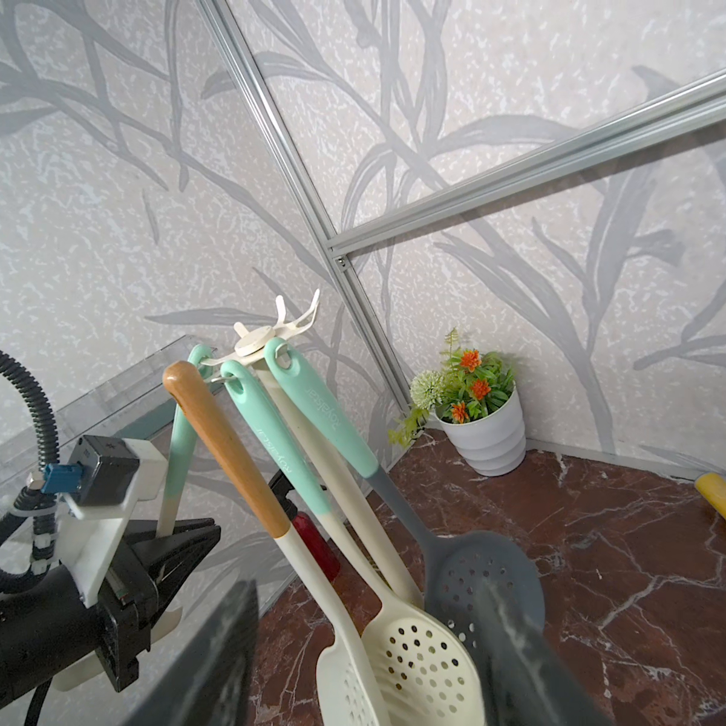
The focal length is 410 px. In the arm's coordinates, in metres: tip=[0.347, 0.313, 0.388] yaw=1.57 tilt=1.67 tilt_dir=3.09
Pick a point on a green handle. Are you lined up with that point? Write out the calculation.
Green handle: pixel (261, 414)
Spot straight below the gripper: below the image
Gap right in the image ≈ -0.071 m
Gap up in the image ≈ 0.154 m
Image right, in the arm's axes = (cos(yaw), sin(yaw)) = (cos(1.57), sin(1.57)) = (0.001, 1.000)
Image up, in the arm's axes = (-sin(yaw), cos(yaw)) = (-1.000, 0.001)
Move = gap right · image right + gap up · image up = -0.071 · (0.001, 1.000) + 0.154 · (-1.000, 0.001) = (-0.154, -0.071) m
New position = tip + move = (0.347, 0.313) + (-0.154, -0.071) = (0.193, 0.242) m
Length of the move = √((-0.154)² + (-0.071)²) = 0.170 m
Lined up (within 0.02 m)? 0.170 ≥ 0.02, so no
